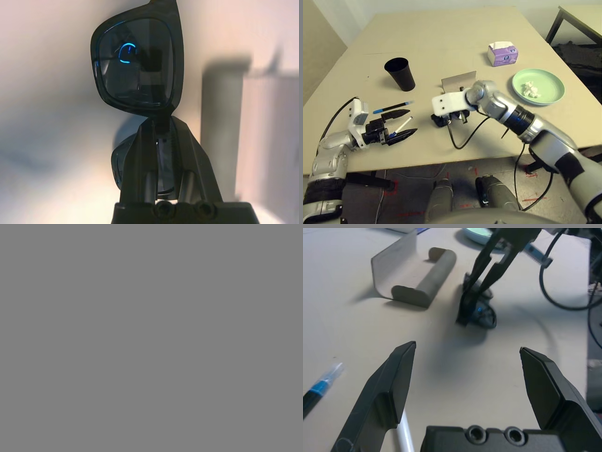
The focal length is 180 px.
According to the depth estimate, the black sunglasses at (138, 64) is 4.5 inches from the camera.
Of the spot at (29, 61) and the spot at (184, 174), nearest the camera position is the spot at (184, 174).
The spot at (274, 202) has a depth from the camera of 8.8 inches.
